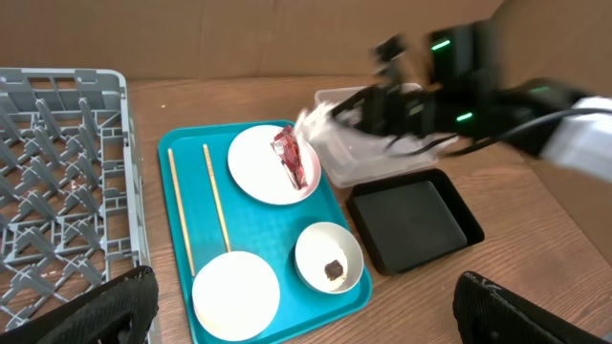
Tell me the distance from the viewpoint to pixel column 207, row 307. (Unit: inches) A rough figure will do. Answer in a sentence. Its depth is about 17 inches.
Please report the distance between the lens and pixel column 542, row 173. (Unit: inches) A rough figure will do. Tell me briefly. Approximately 35 inches.
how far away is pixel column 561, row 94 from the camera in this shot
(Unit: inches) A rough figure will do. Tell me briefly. Approximately 12 inches.
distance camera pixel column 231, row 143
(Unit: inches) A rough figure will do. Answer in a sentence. Its depth is about 24 inches.
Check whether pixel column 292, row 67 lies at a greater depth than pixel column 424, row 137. Yes.
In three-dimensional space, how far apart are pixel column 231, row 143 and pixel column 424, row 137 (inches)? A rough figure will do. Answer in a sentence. The distance is about 14 inches.
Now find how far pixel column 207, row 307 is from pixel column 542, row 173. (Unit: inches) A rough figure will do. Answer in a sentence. That's roughly 38 inches.
